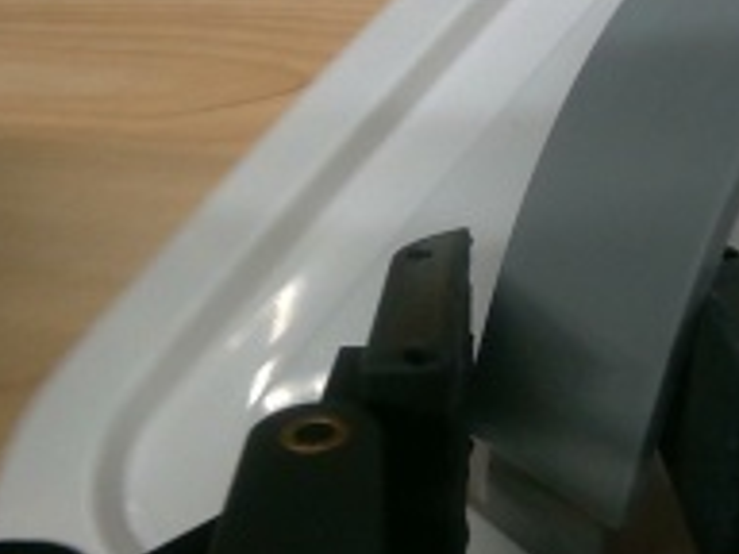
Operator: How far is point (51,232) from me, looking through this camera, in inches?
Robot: 6.8 inches
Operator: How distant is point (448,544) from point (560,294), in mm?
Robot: 27 millimeters
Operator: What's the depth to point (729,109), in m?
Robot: 0.075 meters
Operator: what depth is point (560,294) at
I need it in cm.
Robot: 8.5 centimeters
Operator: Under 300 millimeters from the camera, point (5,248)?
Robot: yes
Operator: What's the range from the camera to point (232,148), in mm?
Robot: 169 millimeters
